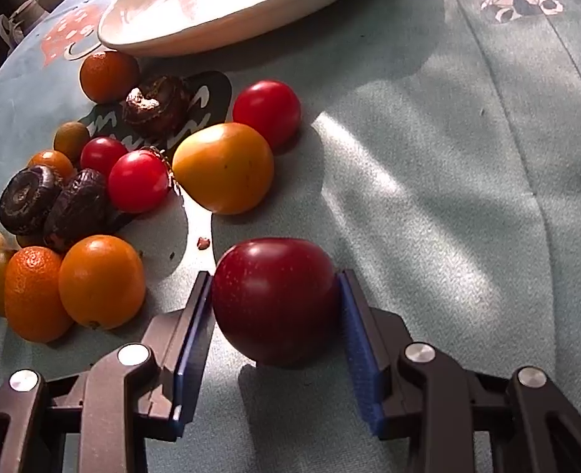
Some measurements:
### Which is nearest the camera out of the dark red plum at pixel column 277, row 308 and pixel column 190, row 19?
dark red plum at pixel column 277, row 308

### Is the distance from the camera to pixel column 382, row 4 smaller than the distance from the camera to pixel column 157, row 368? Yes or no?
No

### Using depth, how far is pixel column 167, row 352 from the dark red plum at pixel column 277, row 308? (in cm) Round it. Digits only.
3

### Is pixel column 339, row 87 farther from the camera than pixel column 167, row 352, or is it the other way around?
pixel column 339, row 87

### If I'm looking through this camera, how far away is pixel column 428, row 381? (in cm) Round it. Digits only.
7

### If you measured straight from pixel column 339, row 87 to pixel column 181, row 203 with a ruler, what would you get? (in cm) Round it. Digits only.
10

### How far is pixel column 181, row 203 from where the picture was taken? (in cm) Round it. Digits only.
18

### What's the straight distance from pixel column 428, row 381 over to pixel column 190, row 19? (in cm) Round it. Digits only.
30

